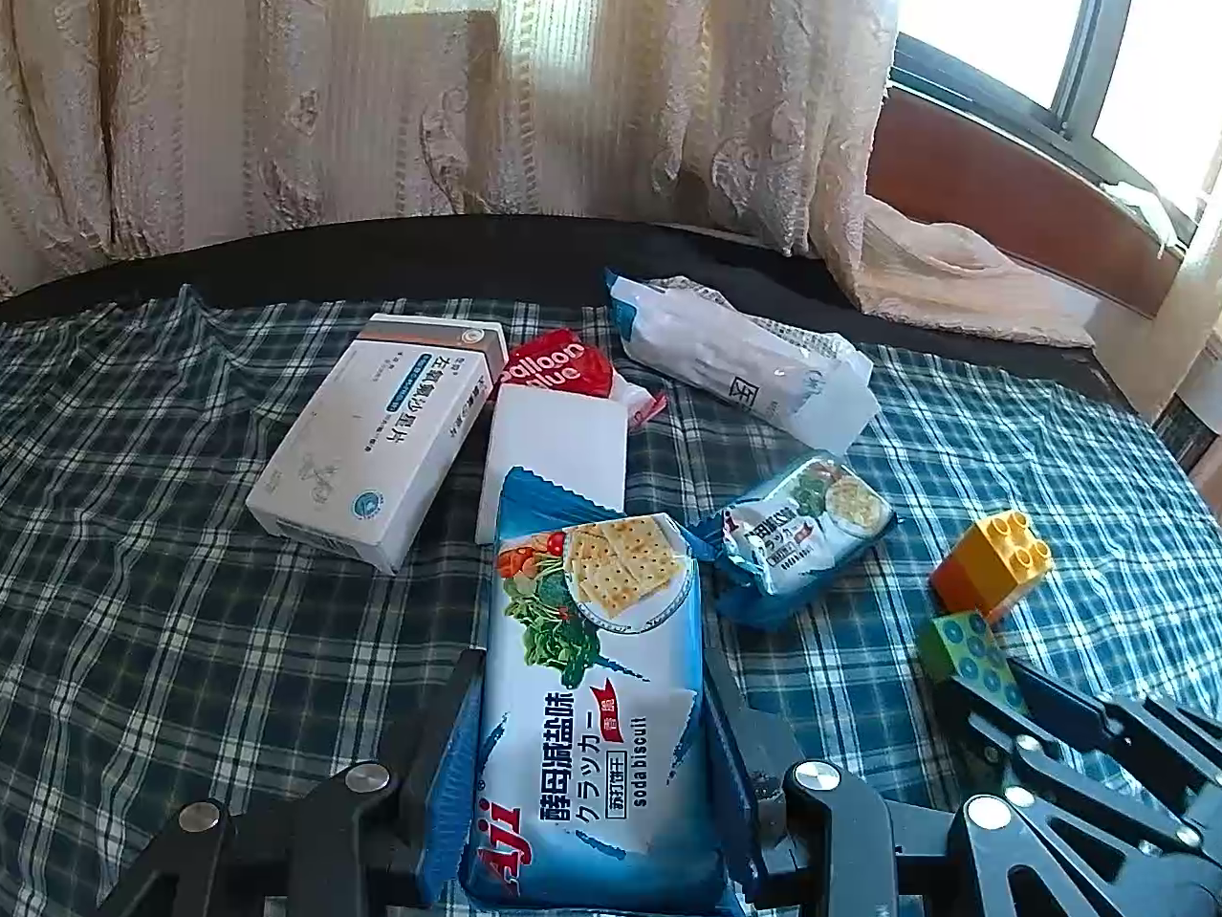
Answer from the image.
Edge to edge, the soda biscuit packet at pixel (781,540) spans 4 cm.
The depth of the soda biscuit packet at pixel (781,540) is 20 cm.
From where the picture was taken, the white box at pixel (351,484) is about 18 cm away.
